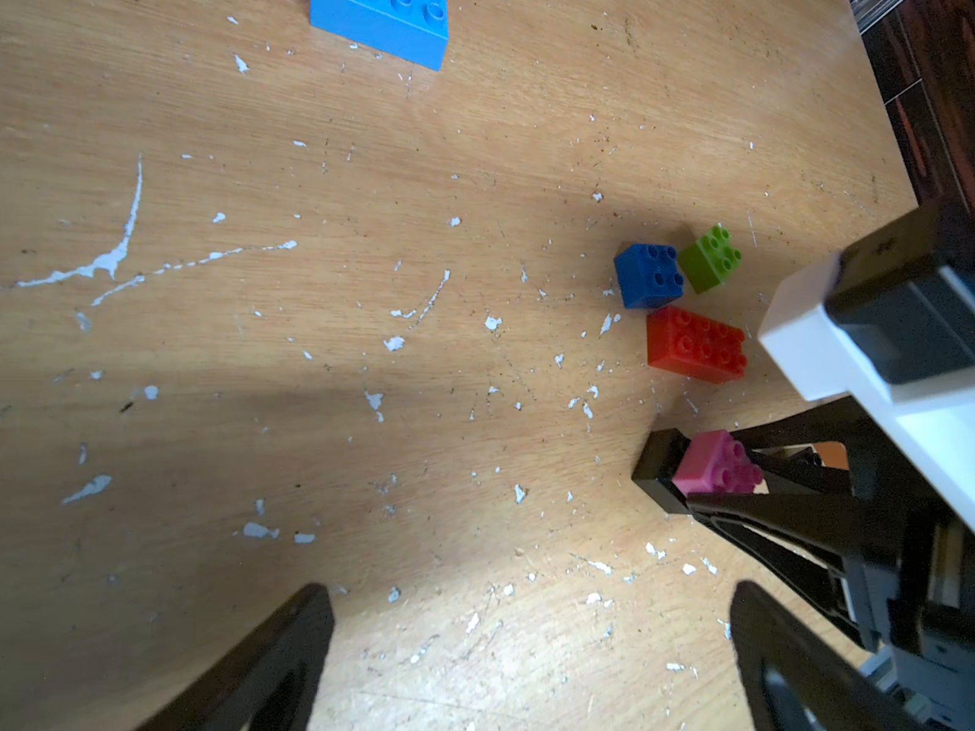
[request] Does the pink brick near <716, 470> come before or after the image centre in a left-to-right scan?
[A] before
[B] after
[reply] B
[request] In a left-right mirrored copy of this photo, which side shows the lego near <692, 346>, right or left?
[A] left
[B] right
[reply] A
[request] From the camera's view, which way would the lego near <692, 346> have to be slid to move it toward the gripper, right or left?
[A] left
[B] right
[reply] A
[request] If the image were flipped top to bottom before planning, on which side, right or left, would the blue brick near <648, 272> appear?
[A] right
[B] left
[reply] A
[request] With y measured downward from the top of the image, whose center has the lower y number, the pink brick near <716, 470> or the lego near <692, 346>?
[A] the lego
[B] the pink brick
[reply] A
